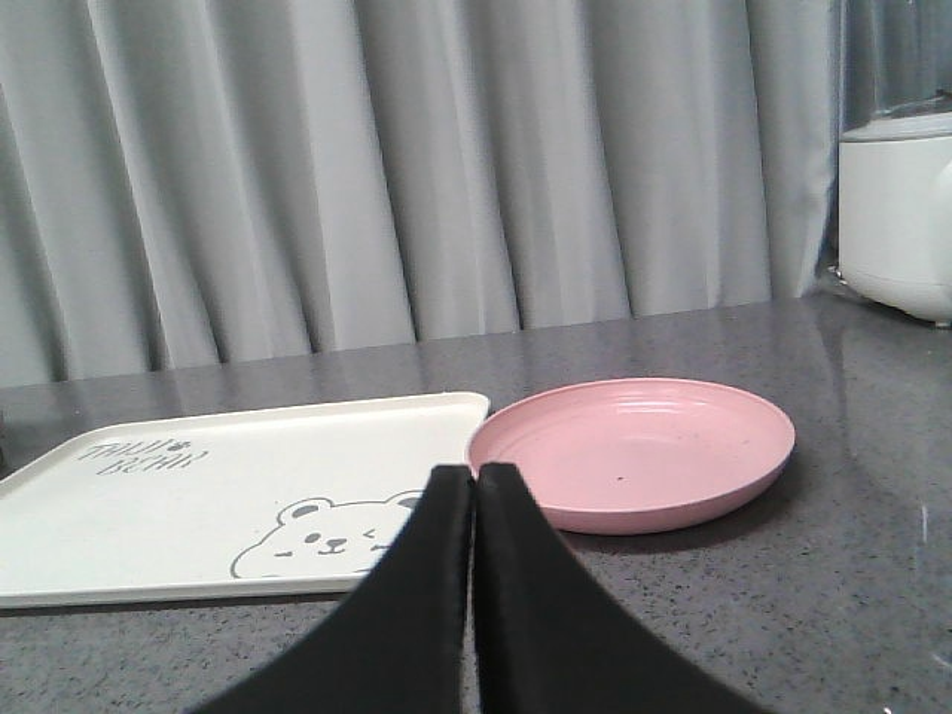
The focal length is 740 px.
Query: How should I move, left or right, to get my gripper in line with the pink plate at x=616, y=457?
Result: For alignment with the pink plate at x=616, y=457, the direction of travel is right.
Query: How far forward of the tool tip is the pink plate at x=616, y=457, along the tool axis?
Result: Measured along the approach axis, the fingertips are short of the pink plate at x=616, y=457 by 31cm.
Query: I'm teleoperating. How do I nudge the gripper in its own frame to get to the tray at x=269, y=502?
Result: In the end effector's own frame, reaching the tray at x=269, y=502 takes a move of 13cm to the left, 21cm down and 32cm forward.
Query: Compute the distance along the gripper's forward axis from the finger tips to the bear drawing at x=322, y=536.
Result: The forward offset of the bear drawing at x=322, y=536 from the gripper's fingertips along the gripper's axis is 26cm.
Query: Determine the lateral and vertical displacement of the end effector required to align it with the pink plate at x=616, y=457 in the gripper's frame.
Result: The in-plane displacement from the gripper axis to the pink plate at x=616, y=457 amounts to 9cm to the right and 17cm down.
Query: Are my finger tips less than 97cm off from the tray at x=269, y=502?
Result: Yes
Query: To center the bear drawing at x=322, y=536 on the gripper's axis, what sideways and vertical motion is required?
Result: To center the bear drawing at x=322, y=536 on the tool axis, the gripper moves 9cm to the left and 19cm down.
